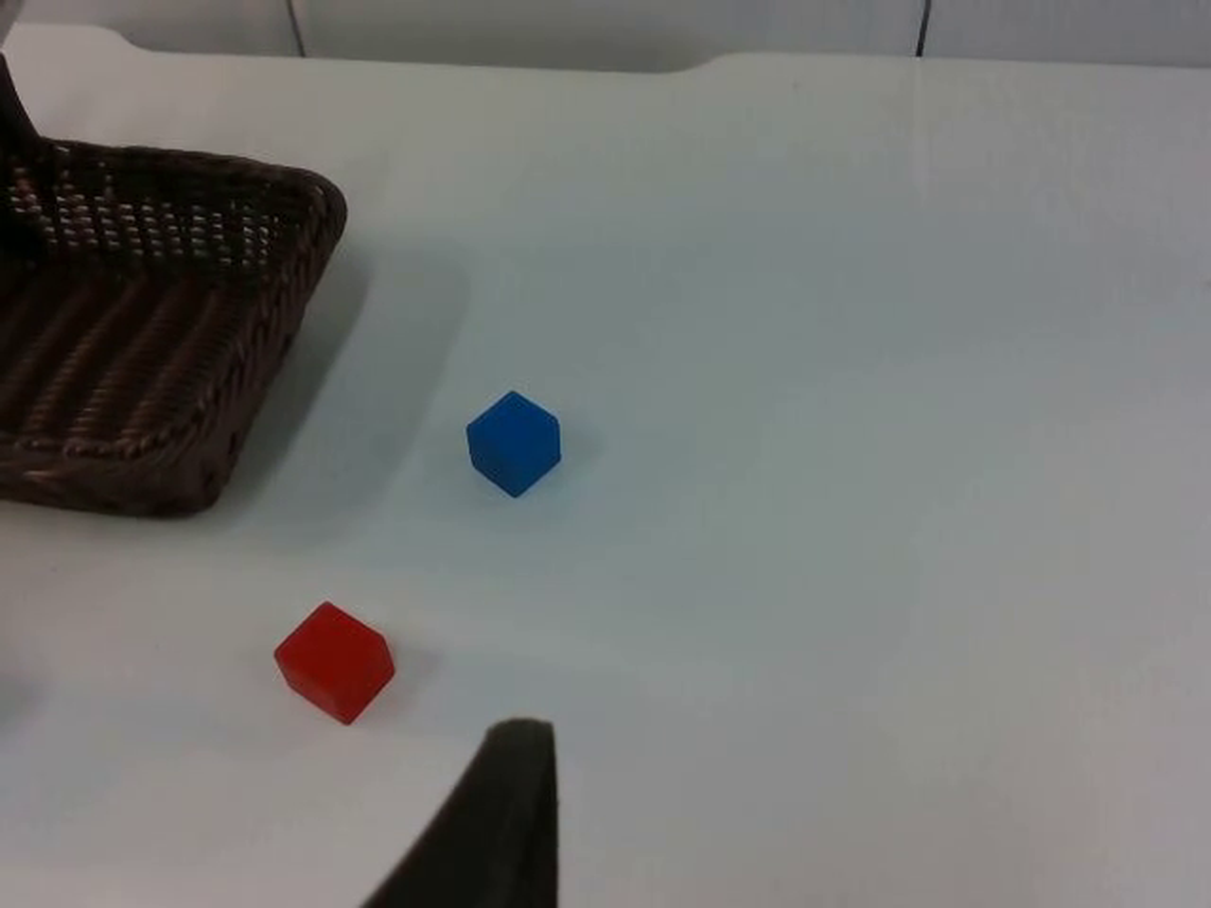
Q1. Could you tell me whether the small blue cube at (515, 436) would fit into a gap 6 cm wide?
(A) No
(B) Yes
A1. B

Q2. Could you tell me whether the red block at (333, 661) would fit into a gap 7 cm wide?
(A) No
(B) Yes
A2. B

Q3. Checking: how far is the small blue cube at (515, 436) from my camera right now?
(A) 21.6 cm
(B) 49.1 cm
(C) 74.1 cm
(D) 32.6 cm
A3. B

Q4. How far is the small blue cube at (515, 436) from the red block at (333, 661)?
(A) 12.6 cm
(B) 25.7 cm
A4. A

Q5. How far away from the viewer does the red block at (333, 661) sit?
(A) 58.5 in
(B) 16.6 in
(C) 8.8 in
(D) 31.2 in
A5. B

